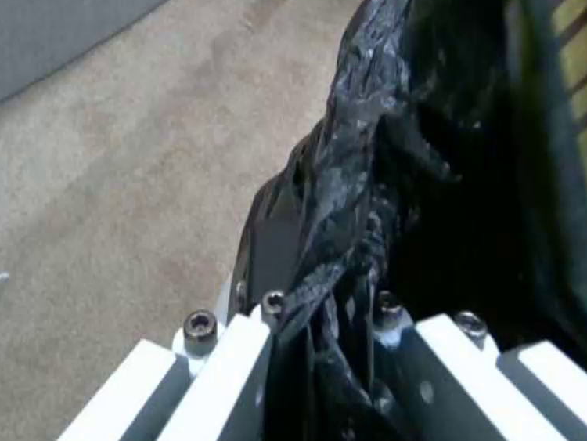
**Question:** In this picture, how far from the camera is the spot at pixel x=60, y=233? Round it.
**Answer:** Around 0.44 metres.

**Question:** Guess how far the spot at pixel x=127, y=243 is from the lens. Round it.
**Answer:** Around 0.46 metres.

**Question:** How far off is the spot at pixel x=227, y=348 from whoever took this picture? Round it.
**Answer:** Around 0.08 metres.

**Question:** Estimate depth: the spot at pixel x=97, y=348. Round it.
**Answer:** Around 0.39 metres.

**Question:** Depth estimate for the spot at pixel x=16, y=201, please. Round it.
**Answer:** Around 0.44 metres.

**Question:** farther from camera: the spot at pixel x=272, y=75 or the spot at pixel x=17, y=439?
**Answer:** The spot at pixel x=272, y=75.

